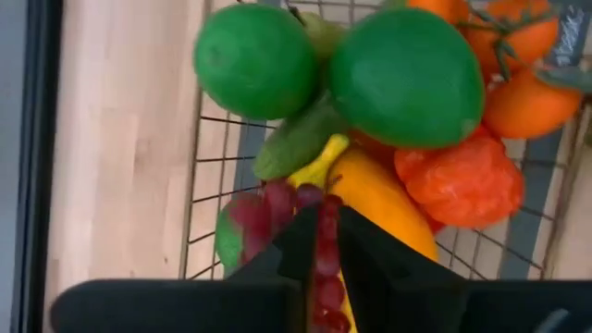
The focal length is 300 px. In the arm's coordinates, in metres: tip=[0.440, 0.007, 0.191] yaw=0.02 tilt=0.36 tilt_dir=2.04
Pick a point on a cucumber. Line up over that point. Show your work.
Cucumber: pixel (294, 143)
Where the gripper would land: (336, 195)
Offset right in the picture: about -0.028 m
Offset up in the picture: about 0.035 m
Picture right, in the arm's axes = (cos(yaw), sin(yaw)) = (cos(0.02), sin(0.02)) = (1.000, 0.020)
Picture up, in the arm's axes = (-sin(yaw), cos(yaw)) = (-0.020, 1.000)
Move = offset right * picture right + offset up * picture up = -0.028 * (1.000, 0.020) + 0.035 * (-0.020, 1.000) = (-0.029, 0.034) m
New position = tip + move = (0.440, 0.007) + (-0.029, 0.034) = (0.411, 0.041) m
Distance to move = sqrt((-0.029)^2 + 0.034^2) = 0.045 m
Already lined up (within 0.02 m)? 0.045 >= 0.02, so no
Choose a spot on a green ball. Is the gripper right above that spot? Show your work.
Green ball: pixel (255, 65)
Where the gripper would land: (336, 195)
Offset right in the picture: about -0.039 m
Offset up in the picture: about 0.071 m
Picture right, in the arm's axes = (cos(yaw), sin(yaw)) = (cos(0.02), sin(0.02)) = (1.000, 0.020)
Picture up, in the arm's axes = (-sin(yaw), cos(yaw)) = (-0.020, 1.000)
Move = offset right * picture right + offset up * picture up = -0.039 * (1.000, 0.020) + 0.071 * (-0.020, 1.000) = (-0.040, 0.070) m
New position = tip + move = (0.440, 0.007) + (-0.040, 0.070) = (0.400, 0.077) m
Distance to move = sqrt((-0.040)^2 + 0.070^2) = 0.081 m
Lined up (within 0.02 m)? 0.081 >= 0.02, so no
